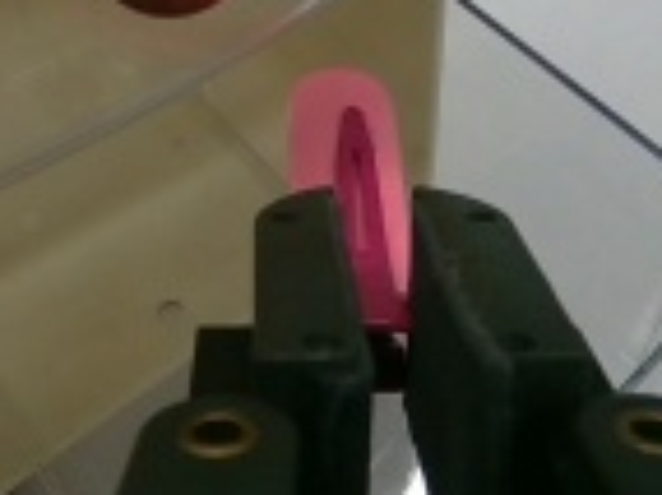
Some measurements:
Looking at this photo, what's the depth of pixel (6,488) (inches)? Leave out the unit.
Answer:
7.6
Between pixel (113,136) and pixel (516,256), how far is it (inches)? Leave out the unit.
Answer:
6.4
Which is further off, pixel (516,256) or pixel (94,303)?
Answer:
pixel (94,303)
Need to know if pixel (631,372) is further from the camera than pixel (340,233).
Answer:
yes
